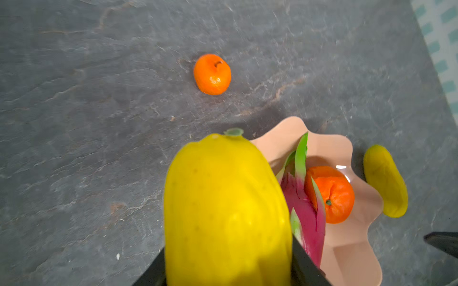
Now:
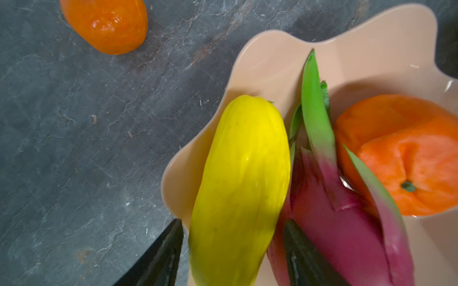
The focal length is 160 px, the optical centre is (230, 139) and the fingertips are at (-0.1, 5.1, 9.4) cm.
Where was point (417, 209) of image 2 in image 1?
[331, 216]
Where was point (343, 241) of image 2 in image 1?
[301, 212]
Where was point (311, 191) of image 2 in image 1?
[289, 190]
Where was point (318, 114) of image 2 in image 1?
[301, 160]
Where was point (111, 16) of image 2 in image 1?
[218, 79]
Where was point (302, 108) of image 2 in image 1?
[294, 155]
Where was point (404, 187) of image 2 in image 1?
[326, 202]
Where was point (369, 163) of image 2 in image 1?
[318, 185]
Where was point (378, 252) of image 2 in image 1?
[313, 221]
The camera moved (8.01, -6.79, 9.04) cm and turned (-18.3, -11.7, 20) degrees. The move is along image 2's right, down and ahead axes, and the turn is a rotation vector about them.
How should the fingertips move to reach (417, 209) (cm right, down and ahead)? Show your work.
In image 1: (331, 216)
Lens distortion: small
With the camera's turn undone = (331, 216) rotated by (18.3, 11.7, -20) degrees = (389, 121)
Disparity in y = 121 - 209 = -88 px
Pixels from centre = 121 - 139 = -18 px
Depth = (focal length * move down - pixels from centre * move ahead) / disparity = (160 * (-6.79) - (-18) * 9.04) / (-88) = (-1086.4 - (-162.72)) / (-88) = -923.68 / (-88) = 10.5 cm
Right of the camera: about 12.3 cm
Down from the camera: about 4.3 cm
From the fingertips = (right, down, depth) - fingertips = (12.3, 4.3, 10.5) - (-0.1, 5.1, 9.4) = (12.4, -0.8, 1.1) cm
Is that point where the fingertips would close? no
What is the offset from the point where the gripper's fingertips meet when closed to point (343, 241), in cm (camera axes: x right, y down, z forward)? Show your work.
In image 1: (301, 212)
Lens distortion: small
With the camera's turn undone = (301, 212) rotated by (18.3, 11.7, -20) degrees = (352, 127)
Disparity in y = 127 - 241 = -114 px
Pixels from centre = 127 - 139 = -12 px
Depth = (focal length * move down - pixels from centre * move ahead) / disparity = (160 * (-6.79) - (-12) * 9.04) / (-114) = (-1086.4 - (-108.48)) / (-114) = -977.92 / (-114) = 8.6 cm
Right of the camera: about 6.1 cm
Down from the camera: about 5.2 cm
From the fingertips = (right, down, depth) - fingertips = (6.1, 5.2, 8.6) - (-0.1, 5.1, 9.4) = (6.2, 0.1, -0.8) cm
Is that point where the fingertips would close? no
